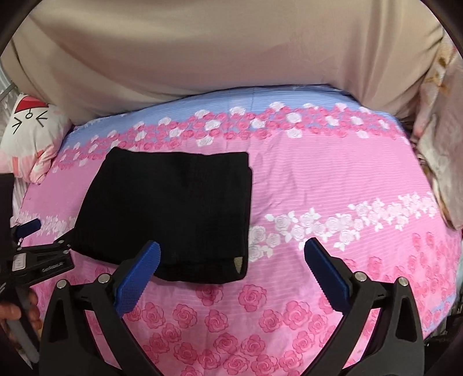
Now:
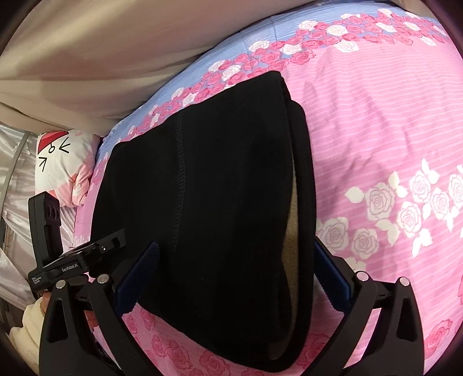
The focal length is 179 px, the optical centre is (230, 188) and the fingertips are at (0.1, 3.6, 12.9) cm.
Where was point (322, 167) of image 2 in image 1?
[255, 202]
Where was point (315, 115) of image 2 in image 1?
[258, 175]
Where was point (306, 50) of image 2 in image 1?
[267, 129]
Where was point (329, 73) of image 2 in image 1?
[274, 151]
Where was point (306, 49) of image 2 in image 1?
[267, 128]
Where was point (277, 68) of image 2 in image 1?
[244, 136]
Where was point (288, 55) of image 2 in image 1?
[254, 128]
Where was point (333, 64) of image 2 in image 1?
[279, 145]
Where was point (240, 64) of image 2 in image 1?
[220, 121]
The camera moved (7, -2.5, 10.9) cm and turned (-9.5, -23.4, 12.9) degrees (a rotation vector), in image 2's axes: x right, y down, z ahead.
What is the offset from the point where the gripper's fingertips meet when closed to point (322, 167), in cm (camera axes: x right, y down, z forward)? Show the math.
Match in image 1: (255, 202)
Lens distortion: too large to triangulate
Depth ~ 11.6 cm
Right of the camera ~ 6.6 cm
Down from the camera ~ -1.5 cm
Offset = (right, down, depth) - fingertips = (6.6, -1.5, 11.6) - (0.1, 3.6, 12.9) = (6.5, -5.1, -1.3) cm
Between the fingers? no
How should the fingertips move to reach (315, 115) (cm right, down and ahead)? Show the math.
Match in image 1: (258, 175)
Lens distortion: too large to triangulate
Depth ~ 13.4 cm
Right of the camera ~ 7.4 cm
Down from the camera ~ -6.4 cm
Offset = (right, down, depth) - fingertips = (7.4, -6.4, 13.4) - (0.1, 3.6, 12.9) = (7.3, -10.0, 0.5) cm
Between the fingers? no
